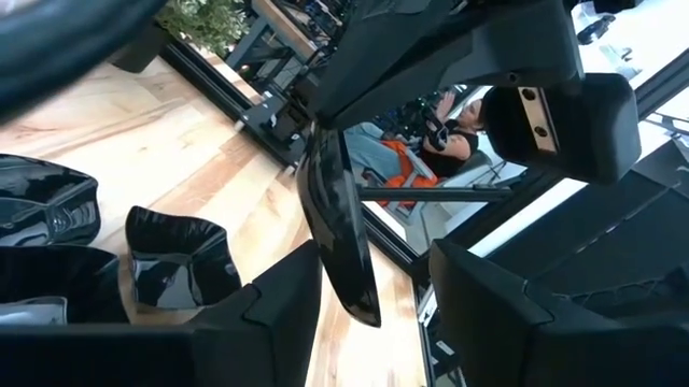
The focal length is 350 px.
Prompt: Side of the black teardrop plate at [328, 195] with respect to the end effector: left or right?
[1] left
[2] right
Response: [1]

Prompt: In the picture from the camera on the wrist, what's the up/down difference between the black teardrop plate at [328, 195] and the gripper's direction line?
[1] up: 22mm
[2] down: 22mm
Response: [1]

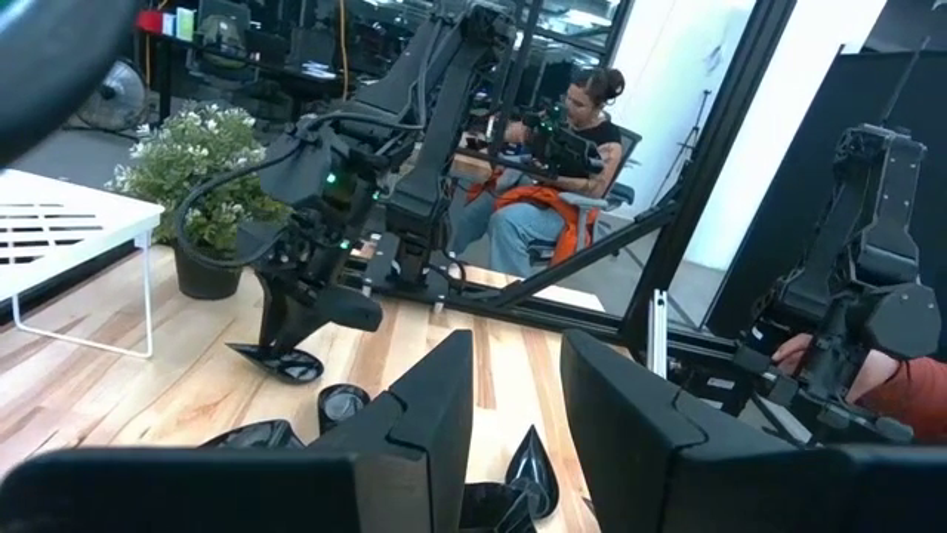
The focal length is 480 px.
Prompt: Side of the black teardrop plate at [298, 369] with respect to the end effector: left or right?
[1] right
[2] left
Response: [2]

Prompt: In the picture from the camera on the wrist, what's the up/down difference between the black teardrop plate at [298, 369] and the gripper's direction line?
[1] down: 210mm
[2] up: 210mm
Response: [1]

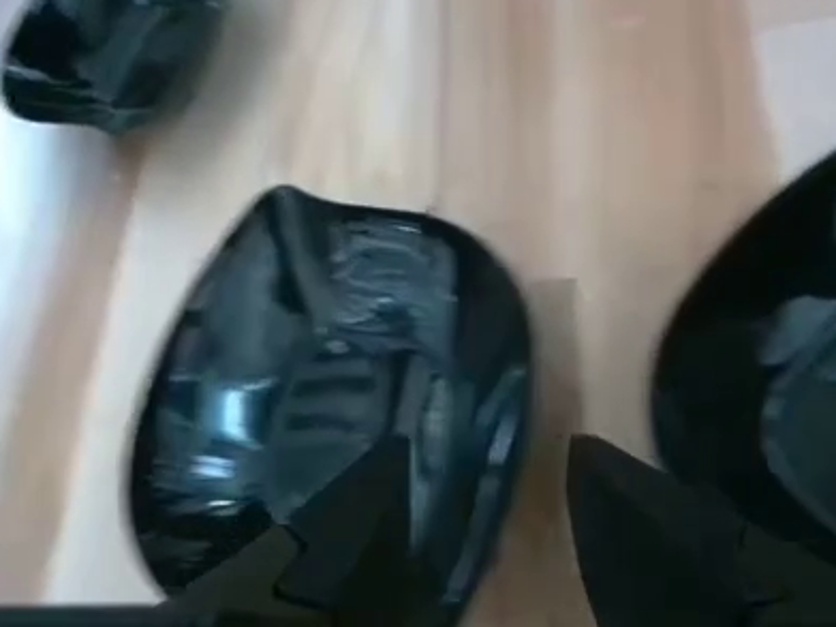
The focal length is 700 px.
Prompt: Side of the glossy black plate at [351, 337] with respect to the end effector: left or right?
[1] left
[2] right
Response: [1]

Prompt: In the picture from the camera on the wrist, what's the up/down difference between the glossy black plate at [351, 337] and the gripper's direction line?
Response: Up: 13mm.

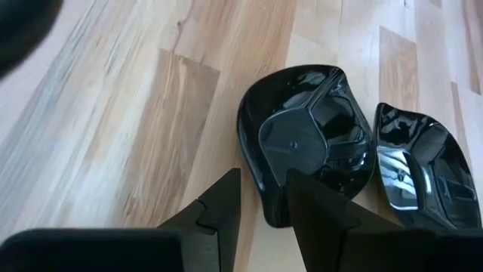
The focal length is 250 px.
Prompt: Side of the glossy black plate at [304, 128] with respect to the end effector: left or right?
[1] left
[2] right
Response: [2]

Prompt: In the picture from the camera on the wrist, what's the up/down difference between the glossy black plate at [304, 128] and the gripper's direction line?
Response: Up: 16mm.

